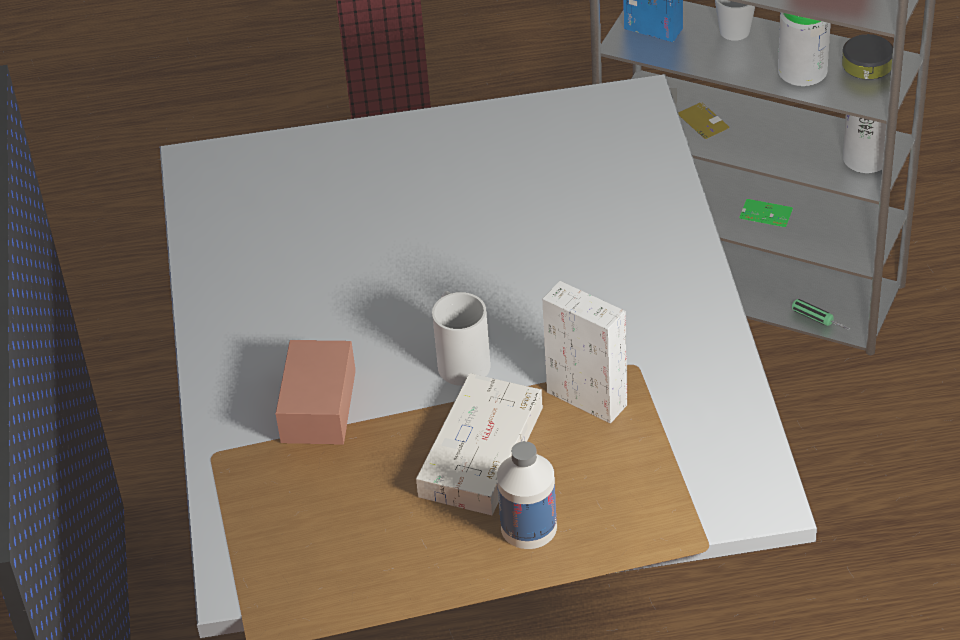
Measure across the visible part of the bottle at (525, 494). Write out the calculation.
Real span ≈ 6.8 cm
Opposite edges: (498, 496), (554, 493)
Span in pixels = sqrt((554 - 498)^2 + (496 - 493)^2) = 56 px
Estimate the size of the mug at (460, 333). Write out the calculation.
Real span ≈ 11.5 cm
Opposite edges: (457, 293), (464, 381)
Span in pixels = sqrt((464 - 457)^2 + (381 - 293)^2) = 88 px
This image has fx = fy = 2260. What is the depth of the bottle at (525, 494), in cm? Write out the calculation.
Distance from the camera = focal length * real span / span in pixels = 2260 * 6.8 / 56 = 274.4 cm
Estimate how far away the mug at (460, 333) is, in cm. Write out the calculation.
Distance from the camera = focal length * real span / span in pixels = 2260 * 11.5 / 88 = 295.3 cm
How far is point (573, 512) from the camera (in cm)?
280.4
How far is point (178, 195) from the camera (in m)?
3.263
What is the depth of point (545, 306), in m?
2.831
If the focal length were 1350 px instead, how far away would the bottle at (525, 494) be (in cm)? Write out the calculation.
Distance from the camera = focal length * real span / span in pixels = 1350 * 6.8 / 56 = 163.9 cm
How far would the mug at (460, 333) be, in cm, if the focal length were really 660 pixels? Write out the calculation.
Distance from the camera = focal length * real span / span in pixels = 660 * 11.5 / 88 = 86.2 cm
